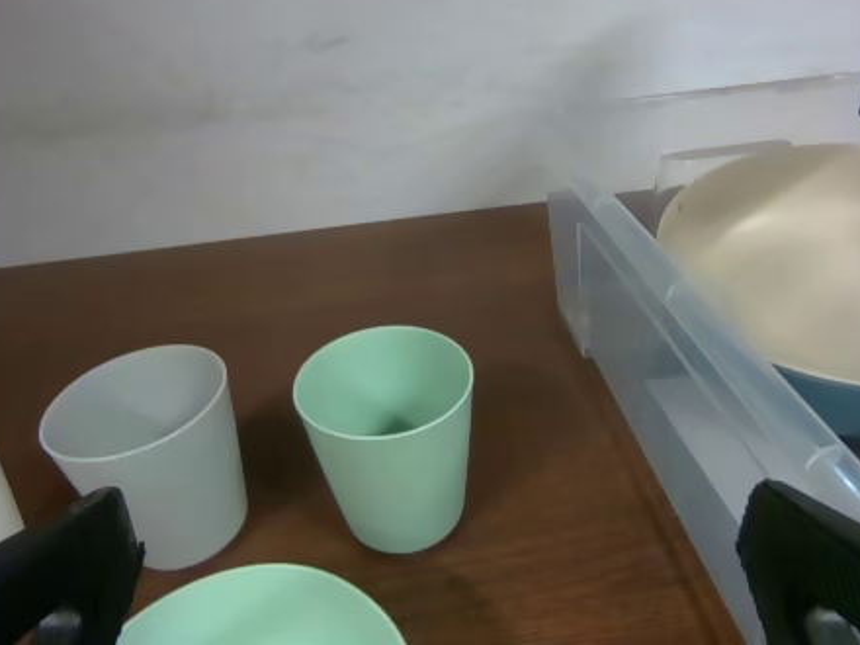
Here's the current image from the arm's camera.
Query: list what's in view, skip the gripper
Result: cups, bowls, clear plastic bin, brown wooden surface, white wall
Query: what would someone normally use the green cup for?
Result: holding drinks
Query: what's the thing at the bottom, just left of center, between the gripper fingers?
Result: It's a light green bowl, partly cut off by the frame.
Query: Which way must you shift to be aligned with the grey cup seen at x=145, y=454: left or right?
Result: left
